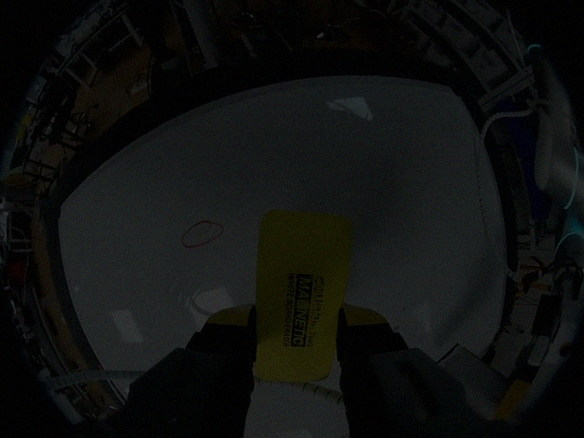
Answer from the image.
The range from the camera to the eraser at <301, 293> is 0.09 metres.
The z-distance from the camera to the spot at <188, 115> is 0.19 metres.
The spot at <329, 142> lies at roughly 0.19 metres from the camera.
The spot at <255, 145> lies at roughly 0.19 metres from the camera.
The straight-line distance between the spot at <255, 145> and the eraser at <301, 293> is 0.16 metres.
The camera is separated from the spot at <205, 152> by 0.18 metres.
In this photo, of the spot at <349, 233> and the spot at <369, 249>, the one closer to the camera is the spot at <349, 233>.
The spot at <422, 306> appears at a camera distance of 0.19 metres.
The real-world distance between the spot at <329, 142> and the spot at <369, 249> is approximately 0.12 metres.
